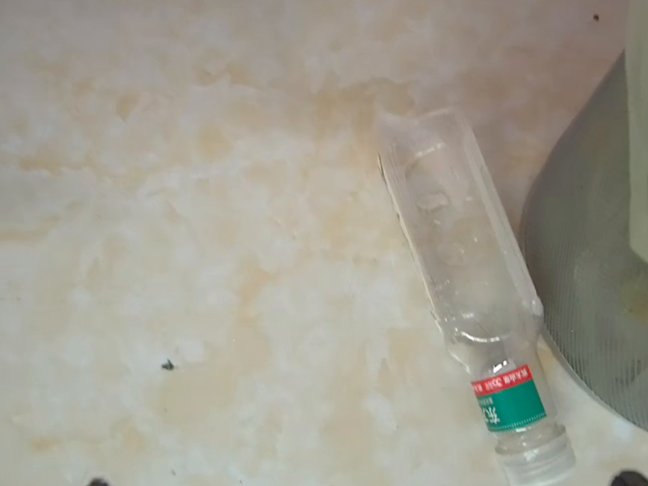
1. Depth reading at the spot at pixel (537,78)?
14.3 in.
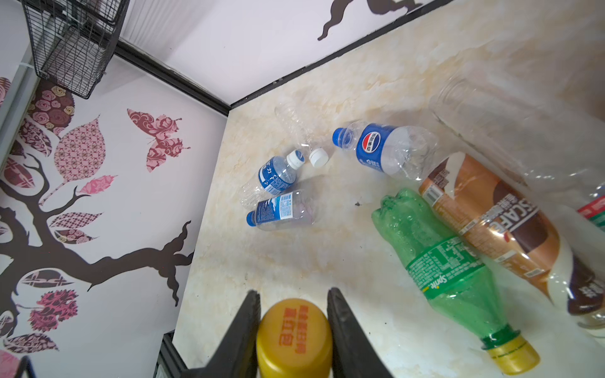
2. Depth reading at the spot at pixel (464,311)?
7.0 in.
